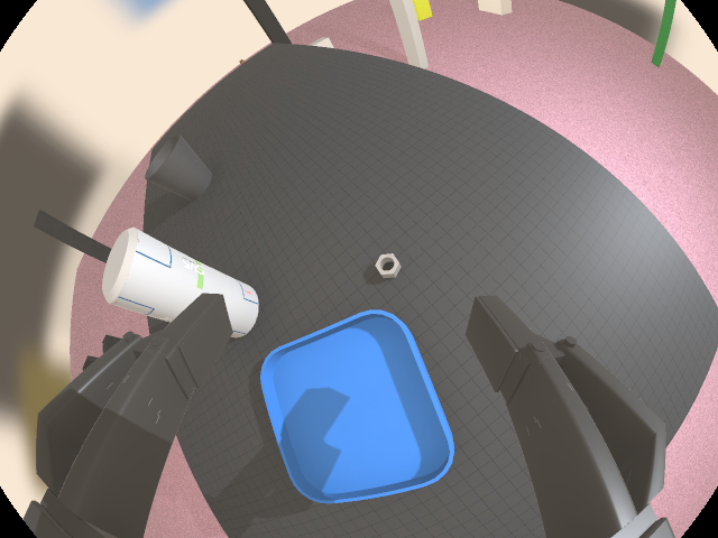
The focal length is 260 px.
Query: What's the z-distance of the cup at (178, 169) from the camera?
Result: about 28 cm
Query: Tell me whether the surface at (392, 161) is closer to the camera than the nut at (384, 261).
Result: no
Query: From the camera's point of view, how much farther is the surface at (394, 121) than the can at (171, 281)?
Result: about 12 cm
